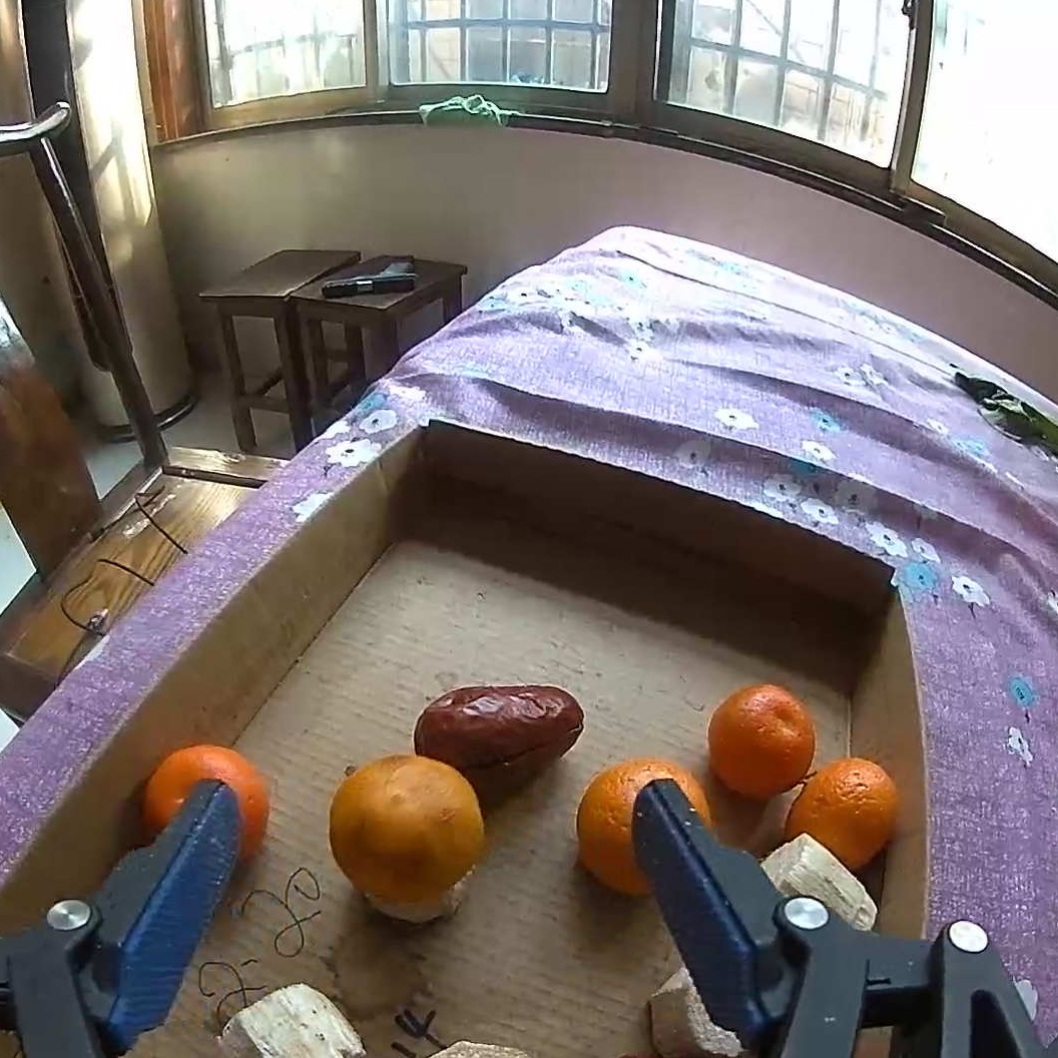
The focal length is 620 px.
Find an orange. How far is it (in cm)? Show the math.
Pixel: (402, 820)
Opposite edges: (329, 829), (483, 829)
Size in pixels = 483 - 329 = 154 px
Actual size: about 3.2 cm
Depth = focal length * actual size / size in pixels = 620 * 3.2 / 154 = 12.9 cm
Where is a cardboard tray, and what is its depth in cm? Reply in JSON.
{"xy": [475, 557], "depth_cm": 23.9}
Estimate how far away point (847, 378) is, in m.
0.383
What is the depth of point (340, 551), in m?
0.216
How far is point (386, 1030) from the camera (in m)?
0.125
